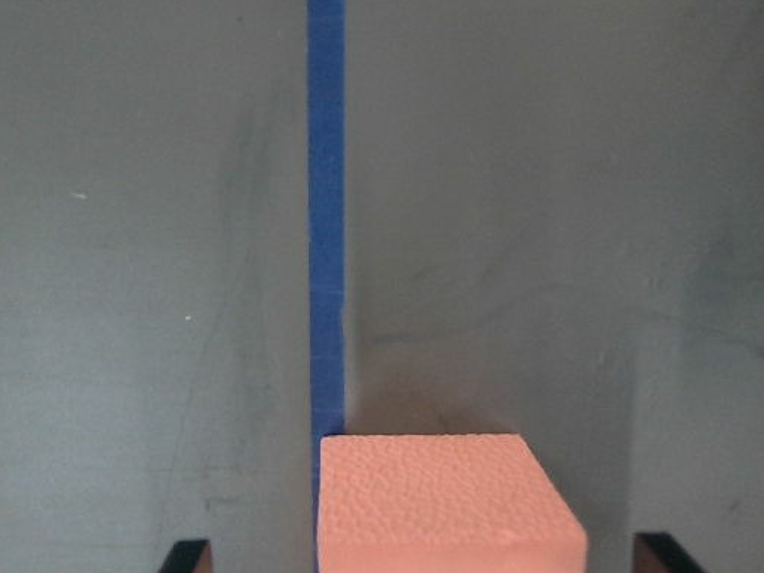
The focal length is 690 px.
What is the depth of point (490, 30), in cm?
18.3
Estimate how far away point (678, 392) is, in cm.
20.3
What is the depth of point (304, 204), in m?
0.192
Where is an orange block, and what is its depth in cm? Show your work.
Position in the image: (450, 545)
Edges: (318, 546), (586, 546)
Span in the image = 586 - 318 = 268 px
Physical span ~ 5.9 cm
Distance from the camera = focal length * physical span / span in the image = 690 * 5.9 / 268 = 15.2 cm
